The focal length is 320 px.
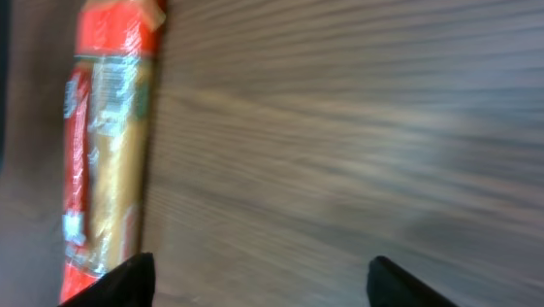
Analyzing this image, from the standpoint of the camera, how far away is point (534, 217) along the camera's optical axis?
0.135 metres

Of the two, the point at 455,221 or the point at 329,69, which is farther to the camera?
the point at 329,69

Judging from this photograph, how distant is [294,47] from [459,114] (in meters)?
0.099

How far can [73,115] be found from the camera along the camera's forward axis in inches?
10.06

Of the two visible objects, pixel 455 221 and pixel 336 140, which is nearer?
pixel 455 221

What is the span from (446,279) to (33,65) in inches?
19.10

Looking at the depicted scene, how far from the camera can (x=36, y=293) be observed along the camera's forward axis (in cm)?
38.8

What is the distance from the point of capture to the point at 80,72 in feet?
0.840

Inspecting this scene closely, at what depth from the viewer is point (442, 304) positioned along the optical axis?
65 millimetres

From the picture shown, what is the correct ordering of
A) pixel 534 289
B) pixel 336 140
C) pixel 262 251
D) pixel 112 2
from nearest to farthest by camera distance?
pixel 534 289 → pixel 336 140 → pixel 262 251 → pixel 112 2

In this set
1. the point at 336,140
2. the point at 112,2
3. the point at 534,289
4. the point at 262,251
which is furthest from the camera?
the point at 112,2

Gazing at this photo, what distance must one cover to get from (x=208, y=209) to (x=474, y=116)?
0.175 metres

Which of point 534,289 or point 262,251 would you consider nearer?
point 534,289

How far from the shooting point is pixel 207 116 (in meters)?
0.234

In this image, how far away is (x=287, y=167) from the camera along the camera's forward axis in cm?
19.8

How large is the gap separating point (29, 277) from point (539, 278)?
1.694 ft

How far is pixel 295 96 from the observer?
0.196 meters

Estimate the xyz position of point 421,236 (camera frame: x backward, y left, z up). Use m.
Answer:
(-0.158, -0.075, -0.041)

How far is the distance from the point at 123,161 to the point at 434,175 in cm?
22.1

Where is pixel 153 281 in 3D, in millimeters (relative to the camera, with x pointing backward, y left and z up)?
(-94, 36, -39)

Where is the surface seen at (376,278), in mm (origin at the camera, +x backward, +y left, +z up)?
(-89, -29, -35)

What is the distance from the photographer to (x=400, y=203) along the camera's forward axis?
0.535ft

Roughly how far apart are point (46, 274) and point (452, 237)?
0.438 meters
